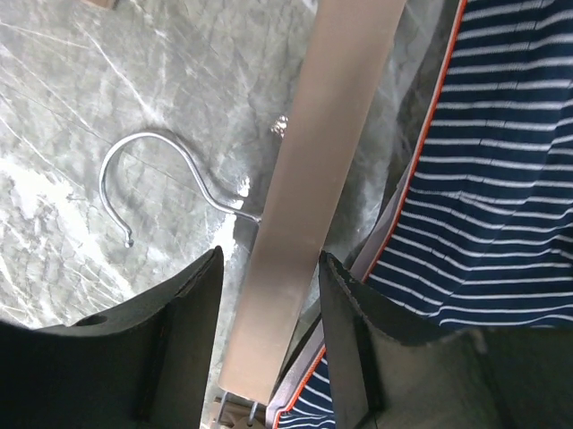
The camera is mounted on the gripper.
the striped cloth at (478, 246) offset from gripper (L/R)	right by 3.2 inches
